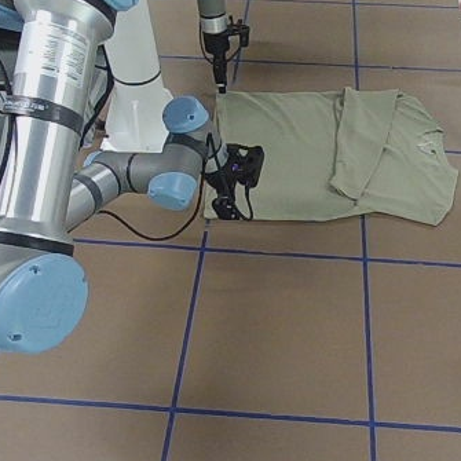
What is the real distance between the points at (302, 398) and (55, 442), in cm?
48.9
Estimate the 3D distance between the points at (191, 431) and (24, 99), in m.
0.678
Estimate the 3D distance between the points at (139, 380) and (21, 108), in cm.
63.9
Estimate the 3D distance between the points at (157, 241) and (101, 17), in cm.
71.2
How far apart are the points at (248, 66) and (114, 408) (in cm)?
119.2
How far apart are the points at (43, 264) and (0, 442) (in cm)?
62.1
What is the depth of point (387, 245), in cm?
126.5
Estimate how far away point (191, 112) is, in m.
0.882
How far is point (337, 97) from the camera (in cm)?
157.1
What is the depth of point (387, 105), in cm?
156.7
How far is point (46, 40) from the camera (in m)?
0.581
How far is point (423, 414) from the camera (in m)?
1.018
